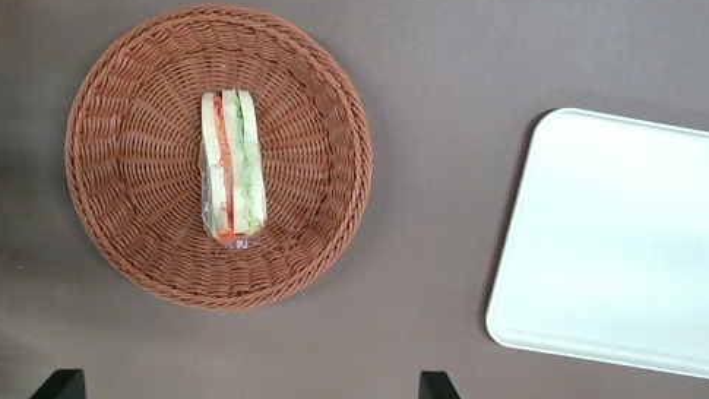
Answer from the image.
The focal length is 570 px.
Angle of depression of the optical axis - 77 degrees
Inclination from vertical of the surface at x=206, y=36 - 30 degrees
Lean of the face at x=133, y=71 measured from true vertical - 31 degrees
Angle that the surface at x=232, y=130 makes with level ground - 50 degrees
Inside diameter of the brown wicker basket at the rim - 10.8 inches
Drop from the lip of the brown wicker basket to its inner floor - 1.8 inches
